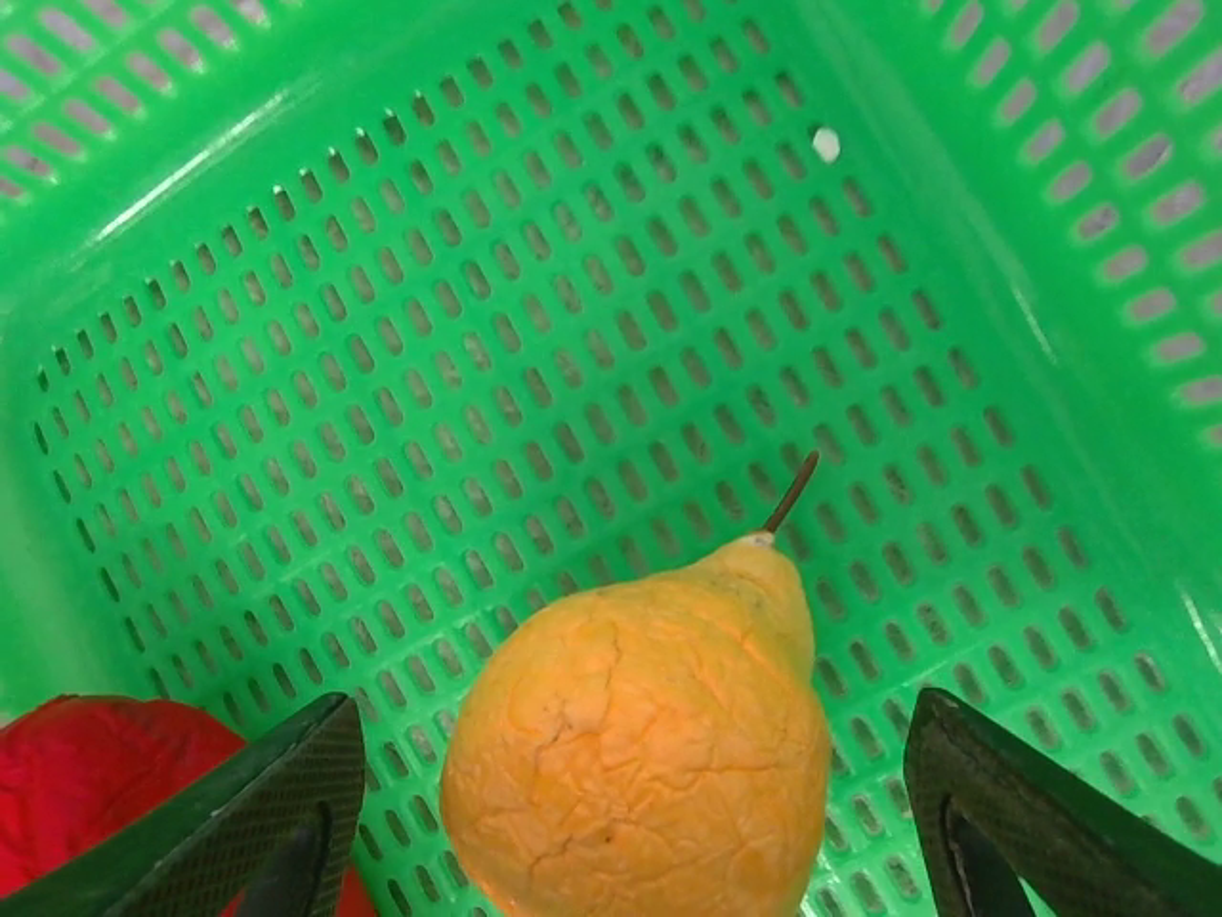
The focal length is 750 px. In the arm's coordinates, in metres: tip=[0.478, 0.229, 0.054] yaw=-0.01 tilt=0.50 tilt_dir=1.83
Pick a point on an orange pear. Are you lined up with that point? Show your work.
Orange pear: at (650, 736)
Where the gripper would land: (634, 732)
Offset right in the picture ≈ 0.004 m
Offset up in the picture ≈ 0.004 m
Picture right, in the arm's axes = (cos(yaw), sin(yaw)) = (cos(-0.01), sin(-0.01)) = (1.000, -0.010)
Picture up, in the arm's axes = (-sin(yaw), cos(yaw)) = (0.010, 1.000)
Move = offset right × picture right + offset up × picture up = 0.004 × (1.000, -0.010) + 0.004 × (0.010, 1.000) = (0.004, 0.004) m
Target = tip + move = (0.478, 0.229) + (0.004, 0.004) = (0.482, 0.233) m
Length of the move = √(0.004² + 0.004²) = 0.006 m
Lined up (within 0.02 m)? 0.006 < 0.02, so yes
